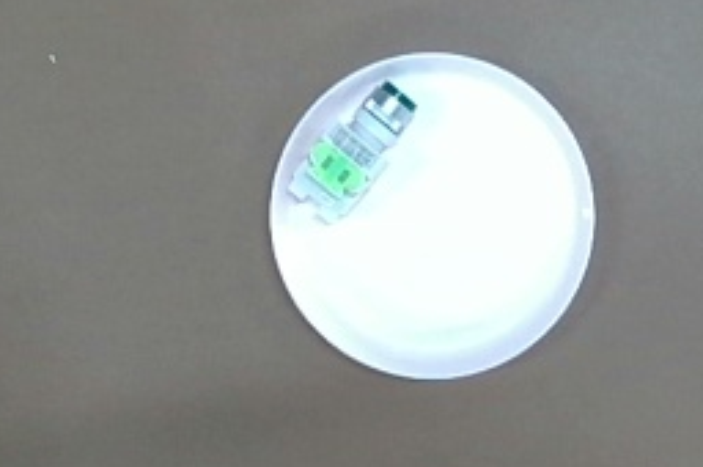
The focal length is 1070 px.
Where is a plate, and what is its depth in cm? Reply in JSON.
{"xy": [462, 254], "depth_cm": 62.0}
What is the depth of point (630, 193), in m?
0.62
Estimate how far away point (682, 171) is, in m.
0.62
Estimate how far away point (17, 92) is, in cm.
61.7
